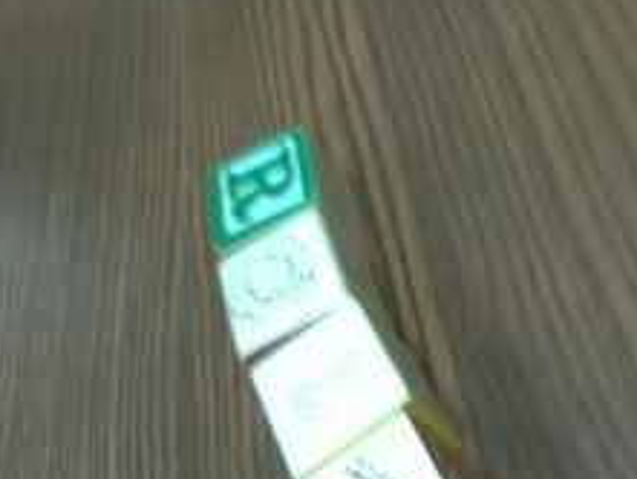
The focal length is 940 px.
Input: At what distance from the camera does the spot at pixel x=600, y=457 appear, in cm? Answer in JSON.
Output: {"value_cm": 19}
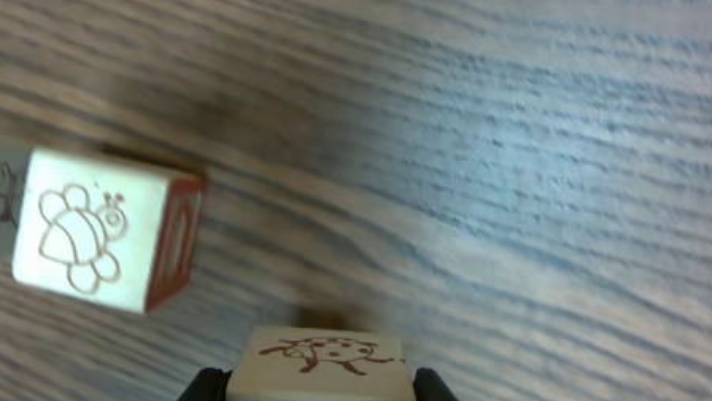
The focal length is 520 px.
Input: At what distance from the camera does the bee cube at x=89, y=231 appear, in cm? Answer in JSON.
Output: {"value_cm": 10}
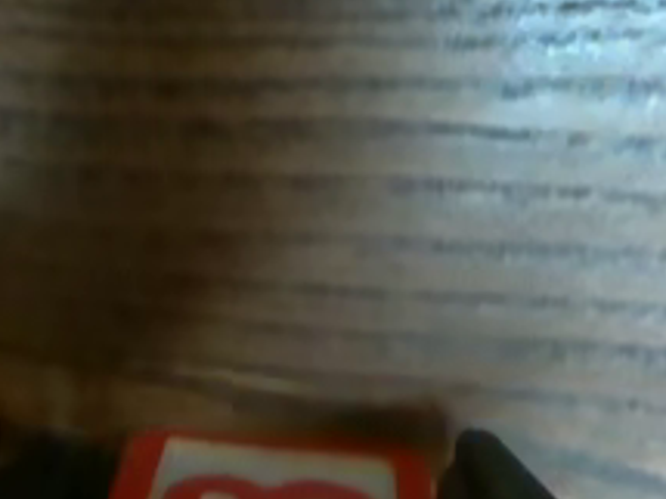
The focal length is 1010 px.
Input: At what distance from the camera does the spot at pixel x=187, y=488 appear, in cm? Answer in JSON.
Output: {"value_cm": 9}
